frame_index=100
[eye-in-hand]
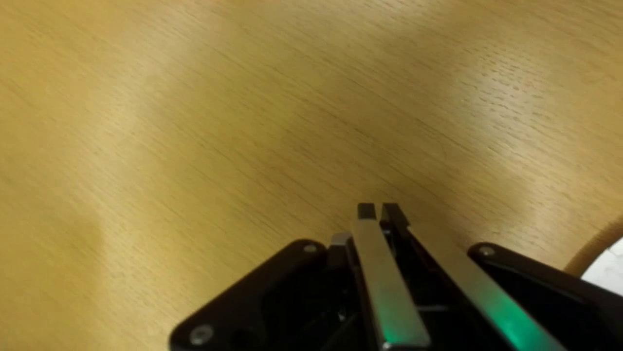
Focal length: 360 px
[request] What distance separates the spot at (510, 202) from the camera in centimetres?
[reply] 22.0 centimetres
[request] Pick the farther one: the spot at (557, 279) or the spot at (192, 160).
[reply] The spot at (192, 160)
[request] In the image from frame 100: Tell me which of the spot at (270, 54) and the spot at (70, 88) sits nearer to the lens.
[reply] The spot at (270, 54)
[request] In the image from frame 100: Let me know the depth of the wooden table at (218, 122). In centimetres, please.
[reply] 26.5 centimetres
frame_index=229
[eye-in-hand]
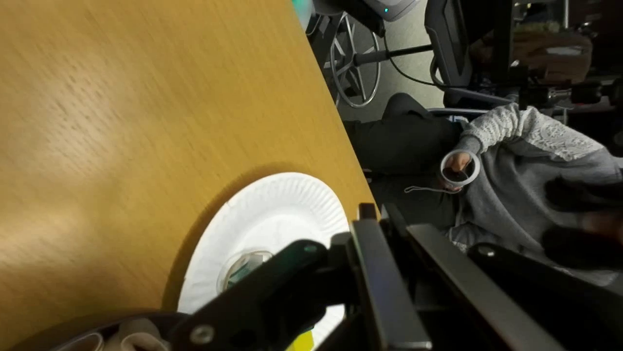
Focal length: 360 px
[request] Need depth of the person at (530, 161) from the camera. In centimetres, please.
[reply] 97.3 centimetres
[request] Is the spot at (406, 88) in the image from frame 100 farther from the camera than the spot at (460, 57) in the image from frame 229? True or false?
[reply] False
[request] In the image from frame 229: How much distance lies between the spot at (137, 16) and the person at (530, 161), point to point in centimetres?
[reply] 102.8 centimetres
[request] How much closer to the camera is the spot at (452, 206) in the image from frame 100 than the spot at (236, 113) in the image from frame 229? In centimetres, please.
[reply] 6.7 centimetres
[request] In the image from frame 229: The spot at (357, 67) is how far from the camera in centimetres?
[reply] 217.7 centimetres
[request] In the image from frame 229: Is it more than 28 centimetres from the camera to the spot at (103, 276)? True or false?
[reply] False
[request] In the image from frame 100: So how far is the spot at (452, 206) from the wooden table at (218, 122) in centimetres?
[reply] 17.4 centimetres
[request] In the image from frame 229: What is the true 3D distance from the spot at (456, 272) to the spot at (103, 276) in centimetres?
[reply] 21.0 centimetres
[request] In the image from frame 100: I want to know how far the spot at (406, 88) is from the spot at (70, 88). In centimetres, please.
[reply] 27.2 centimetres
